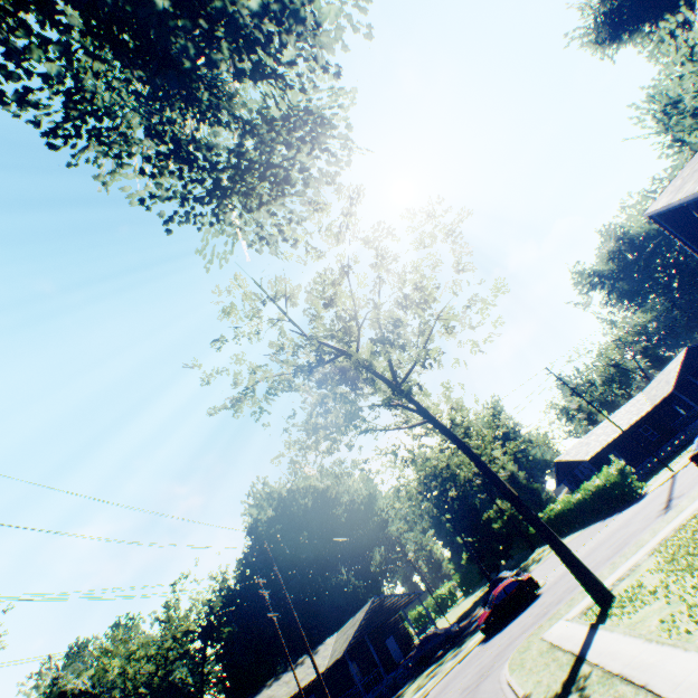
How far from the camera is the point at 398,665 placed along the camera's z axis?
3500 centimetres

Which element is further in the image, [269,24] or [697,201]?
[269,24]

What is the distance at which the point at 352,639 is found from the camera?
107 ft

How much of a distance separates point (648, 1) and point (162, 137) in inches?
944

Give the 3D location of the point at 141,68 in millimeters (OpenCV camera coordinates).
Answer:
(-7554, -10204, 13179)

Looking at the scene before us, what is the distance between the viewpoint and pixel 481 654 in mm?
19913

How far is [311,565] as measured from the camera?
51791 millimetres

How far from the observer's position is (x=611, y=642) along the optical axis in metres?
9.91

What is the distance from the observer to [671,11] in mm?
17658

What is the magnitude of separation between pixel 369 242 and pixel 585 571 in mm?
16198

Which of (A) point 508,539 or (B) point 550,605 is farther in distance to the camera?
(A) point 508,539

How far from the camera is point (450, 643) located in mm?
29792

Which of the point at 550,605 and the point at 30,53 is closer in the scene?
the point at 30,53

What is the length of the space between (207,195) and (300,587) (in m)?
51.0

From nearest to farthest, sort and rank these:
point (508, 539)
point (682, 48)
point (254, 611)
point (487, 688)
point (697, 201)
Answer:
1. point (697, 201)
2. point (487, 688)
3. point (682, 48)
4. point (254, 611)
5. point (508, 539)

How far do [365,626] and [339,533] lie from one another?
25699 millimetres

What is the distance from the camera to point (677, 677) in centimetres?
675

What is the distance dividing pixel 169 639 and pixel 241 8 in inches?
2268

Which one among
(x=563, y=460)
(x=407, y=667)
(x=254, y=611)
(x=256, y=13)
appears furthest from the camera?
(x=254, y=611)

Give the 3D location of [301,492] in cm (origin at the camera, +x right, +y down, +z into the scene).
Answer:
(-818, 2478, 6161)

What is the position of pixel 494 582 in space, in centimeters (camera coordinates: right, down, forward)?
(1311, 2094, 3187)

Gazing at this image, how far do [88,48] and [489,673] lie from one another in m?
30.3

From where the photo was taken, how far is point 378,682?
3368 cm
